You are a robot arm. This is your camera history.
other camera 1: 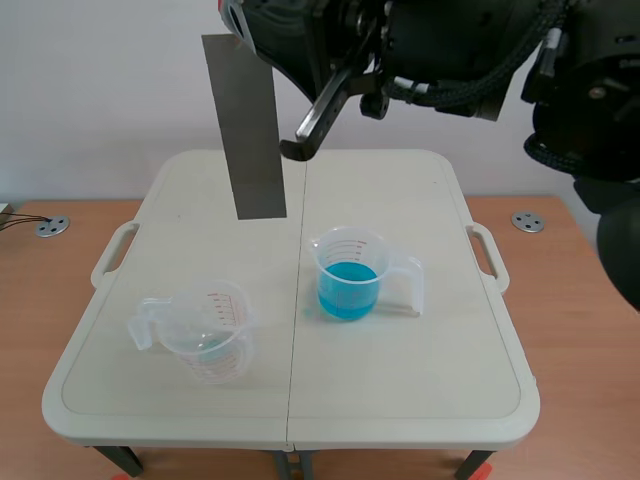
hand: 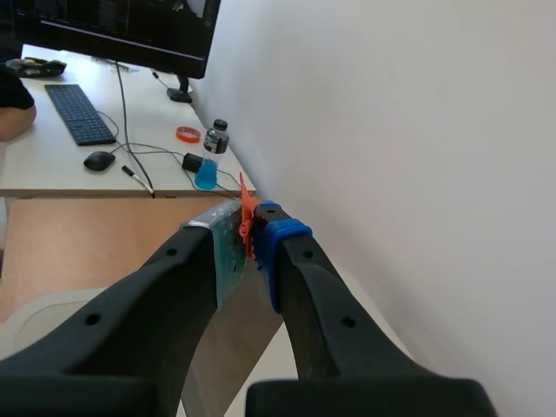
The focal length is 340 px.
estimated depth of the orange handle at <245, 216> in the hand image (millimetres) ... 125
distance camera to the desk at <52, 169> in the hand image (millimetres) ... 895
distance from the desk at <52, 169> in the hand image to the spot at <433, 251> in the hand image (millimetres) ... 956
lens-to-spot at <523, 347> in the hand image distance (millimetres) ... 534
